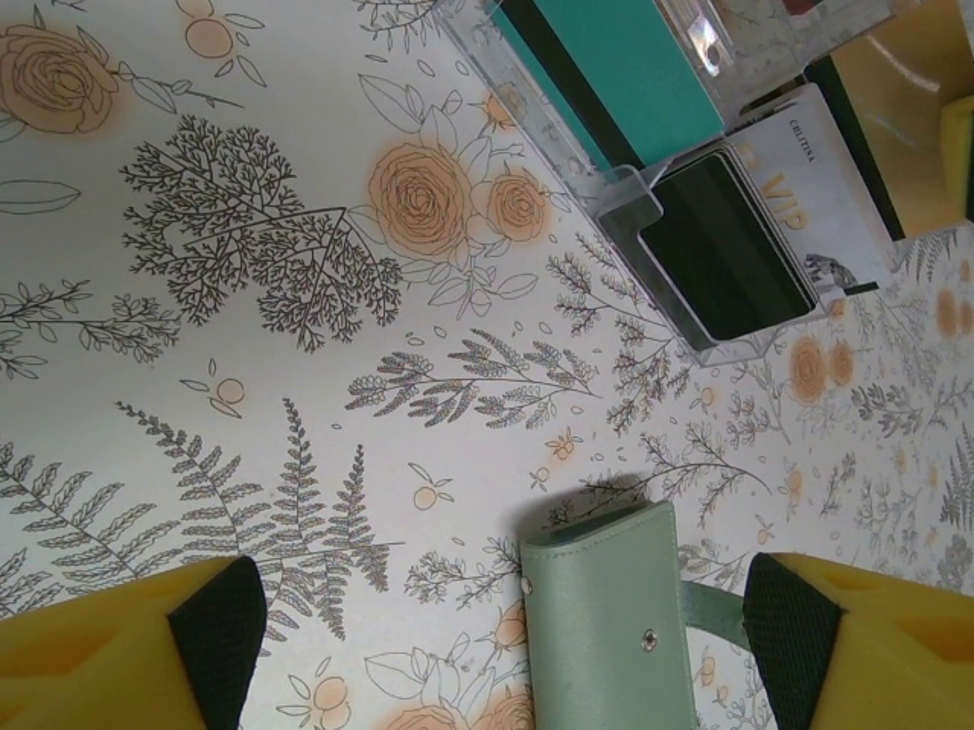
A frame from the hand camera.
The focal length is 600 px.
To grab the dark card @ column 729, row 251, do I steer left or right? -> right
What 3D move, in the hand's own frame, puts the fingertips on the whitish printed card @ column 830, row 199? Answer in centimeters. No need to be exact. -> right 13, then up 3, then forward 17
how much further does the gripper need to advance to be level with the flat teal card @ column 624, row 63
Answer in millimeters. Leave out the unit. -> 171
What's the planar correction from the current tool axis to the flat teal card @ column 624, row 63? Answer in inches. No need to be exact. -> right 2, then up 3
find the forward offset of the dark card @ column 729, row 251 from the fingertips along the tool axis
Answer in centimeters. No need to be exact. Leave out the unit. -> 17
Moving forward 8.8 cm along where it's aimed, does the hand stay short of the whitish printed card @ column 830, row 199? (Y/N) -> Y
